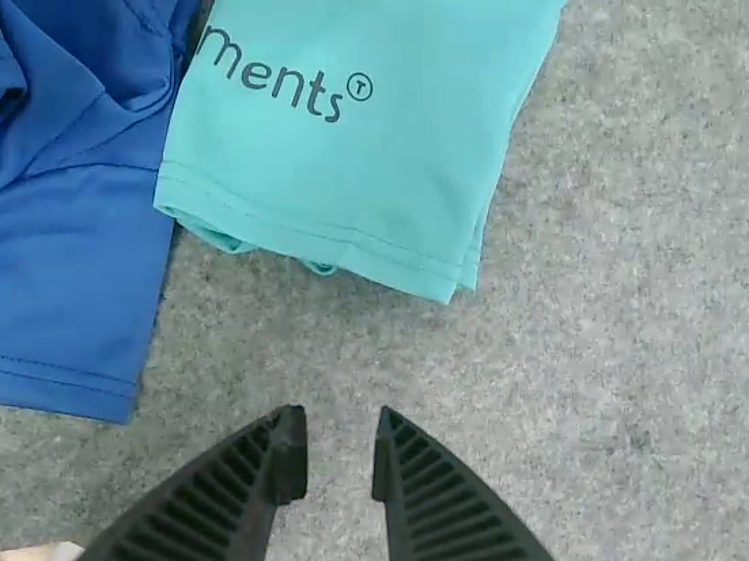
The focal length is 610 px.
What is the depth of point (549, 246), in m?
0.305
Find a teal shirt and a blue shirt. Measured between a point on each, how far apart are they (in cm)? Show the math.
Teal shirt: at (351, 151), depth ≈ 25.2 cm
Blue shirt: at (23, 270), depth ≈ 23.8 cm
Offset across the image ≈ 13.7 cm
Depth offset = 25.2 - 23.8 = 1.4 cm
Straight-line distance = √(offset across the image² + depth offset²) = √(13.7² + 1.4²) = 13.8 cm
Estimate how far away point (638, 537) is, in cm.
32.7
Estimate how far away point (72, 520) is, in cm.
24.6
